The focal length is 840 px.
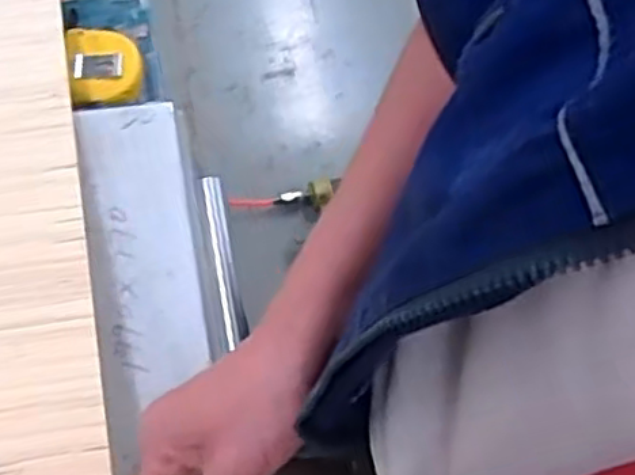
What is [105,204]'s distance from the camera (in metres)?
0.546

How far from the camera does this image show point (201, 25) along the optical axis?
1.578m

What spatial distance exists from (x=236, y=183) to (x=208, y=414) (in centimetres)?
107.2

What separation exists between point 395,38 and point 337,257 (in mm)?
1296

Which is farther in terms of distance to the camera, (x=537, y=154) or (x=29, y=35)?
(x=29, y=35)

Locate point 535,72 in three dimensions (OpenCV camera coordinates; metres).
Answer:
(0.063, -0.050, 0.265)

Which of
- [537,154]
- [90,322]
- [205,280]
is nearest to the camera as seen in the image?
[537,154]

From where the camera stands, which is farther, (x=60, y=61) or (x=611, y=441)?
(x=60, y=61)

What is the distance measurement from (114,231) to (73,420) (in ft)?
0.453

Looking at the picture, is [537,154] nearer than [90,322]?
Yes

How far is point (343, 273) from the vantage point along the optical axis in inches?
16.46

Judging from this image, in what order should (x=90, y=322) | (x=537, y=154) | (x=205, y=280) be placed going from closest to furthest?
(x=537, y=154)
(x=90, y=322)
(x=205, y=280)

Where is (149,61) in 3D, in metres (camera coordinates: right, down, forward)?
(-0.135, -0.142, 0.658)

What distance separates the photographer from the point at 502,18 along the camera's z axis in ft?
0.923

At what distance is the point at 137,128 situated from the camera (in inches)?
22.38

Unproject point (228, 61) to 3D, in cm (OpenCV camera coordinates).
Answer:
(-16.9, -33.2, 156.6)

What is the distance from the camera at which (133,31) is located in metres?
0.668

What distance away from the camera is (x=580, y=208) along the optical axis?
229 millimetres

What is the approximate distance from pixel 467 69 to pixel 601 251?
0.091 m

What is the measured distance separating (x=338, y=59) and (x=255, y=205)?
0.347m

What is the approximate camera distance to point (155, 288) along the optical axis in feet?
1.765

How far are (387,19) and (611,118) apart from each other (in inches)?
58.50

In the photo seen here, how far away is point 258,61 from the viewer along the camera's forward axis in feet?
5.197
